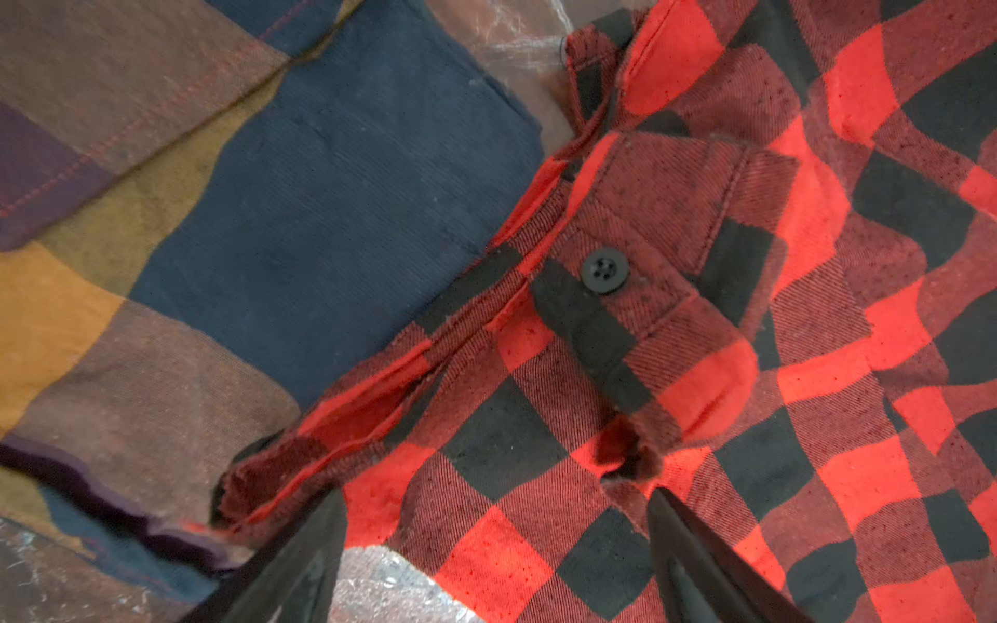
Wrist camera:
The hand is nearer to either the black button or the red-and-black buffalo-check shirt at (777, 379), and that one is the black button.
